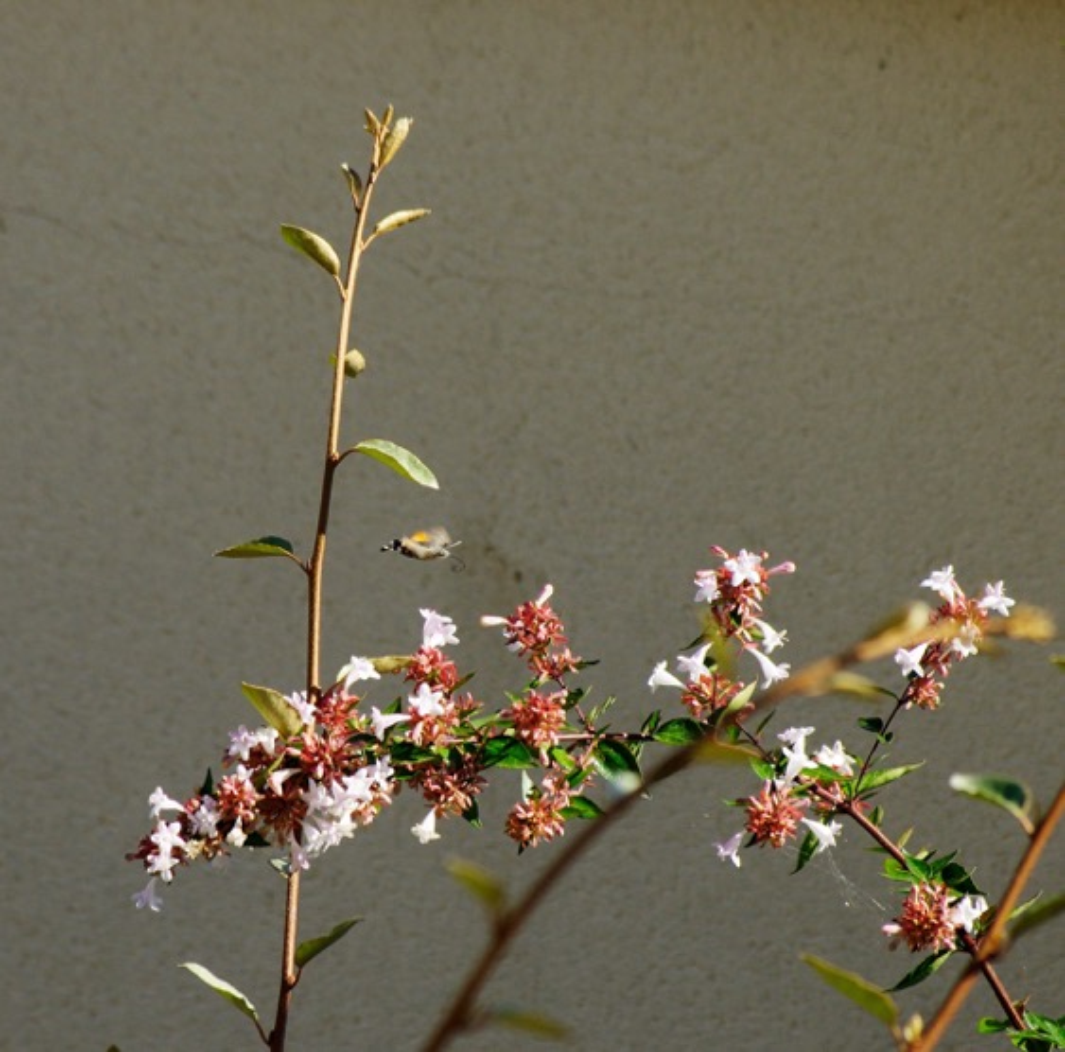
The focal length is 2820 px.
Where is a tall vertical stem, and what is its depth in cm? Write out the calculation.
Pixel: (314, 572)
Edge pixels: (277, 1049), (375, 140)
Span in pixels = √((375 − 277)² + (1049 − 140)²) = 914 px
Real span ≈ 42.2 cm
Distance from the camera = focal length × real span ÷ span in pixels = 2820 × 42.2 ÷ 914 = 130.2 cm
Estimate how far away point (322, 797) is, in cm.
133.3
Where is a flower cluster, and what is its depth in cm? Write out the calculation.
Pixel: (381, 755)
Edge pixels: (131, 854), (577, 695)
Span in pixels = √((577 − 131)² + (854 − 695)²) = 473 px
Real span ≈ 23.4 cm
Distance from the camera = focal length × real span ÷ span in pixels = 2820 × 23.4 ÷ 473 = 139.5 cm
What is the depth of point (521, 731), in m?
1.453
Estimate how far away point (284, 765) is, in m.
1.347
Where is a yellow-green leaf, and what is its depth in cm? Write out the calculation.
Pixel: (400, 460)
Edge pixels: (364, 441), (439, 485)
Span in pixels = √((439 − 364)² + (485 − 441)²) = 87 px
Real span ≈ 4.2 cm
Distance from the camera = focal length × real span ÷ span in pixels = 2820 × 4.2 ÷ 87 = 136.1 cm
